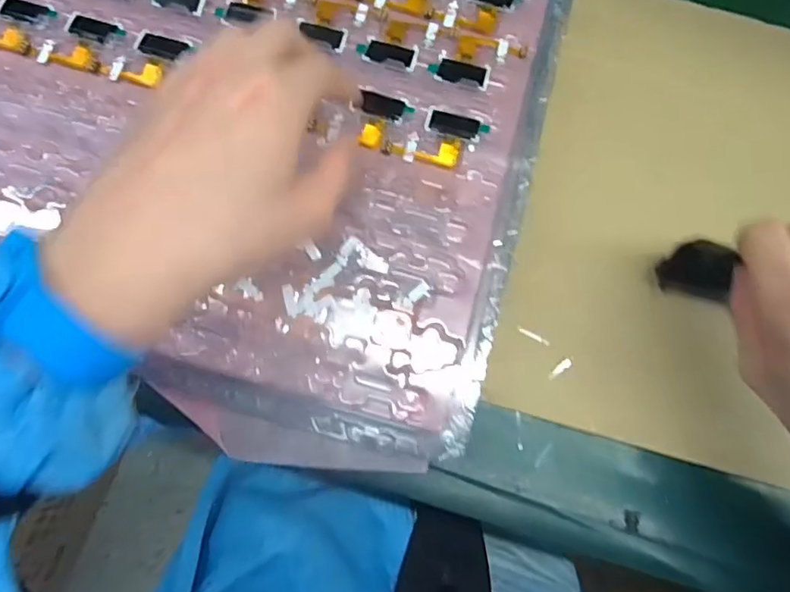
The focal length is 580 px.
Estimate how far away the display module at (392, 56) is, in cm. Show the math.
Opposite edges: (366, 48), (413, 61)
Real span ≈ 3.0 cm
Apparent span = √((413 - 366)² + (61 - 48)²) = 49 px
Depth = focal length · real span / apparent span = 580 · 3.0 / 49 = 35.5 cm
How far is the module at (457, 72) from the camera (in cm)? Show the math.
Opposite edges: (433, 68), (486, 78)
Real span ≈ 3.3 cm
Apparent span = √((486 - 433)² + (78 - 68)²) = 54 px
Depth = focal length · real span / apparent span = 580 · 3.3 / 54 = 35.4 cm
